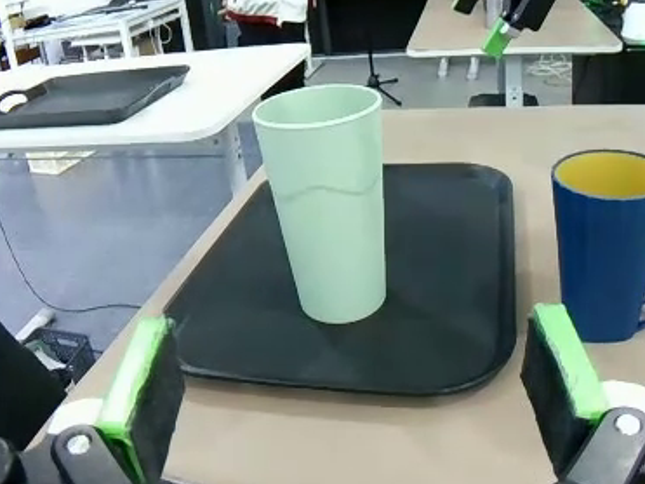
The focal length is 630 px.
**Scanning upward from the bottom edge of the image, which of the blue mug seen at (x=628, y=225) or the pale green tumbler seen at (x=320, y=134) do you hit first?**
the blue mug

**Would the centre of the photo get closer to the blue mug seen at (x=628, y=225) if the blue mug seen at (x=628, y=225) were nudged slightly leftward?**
yes

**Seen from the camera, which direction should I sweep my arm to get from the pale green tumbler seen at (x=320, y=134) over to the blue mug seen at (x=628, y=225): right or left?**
right

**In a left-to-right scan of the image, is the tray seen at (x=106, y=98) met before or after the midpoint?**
before

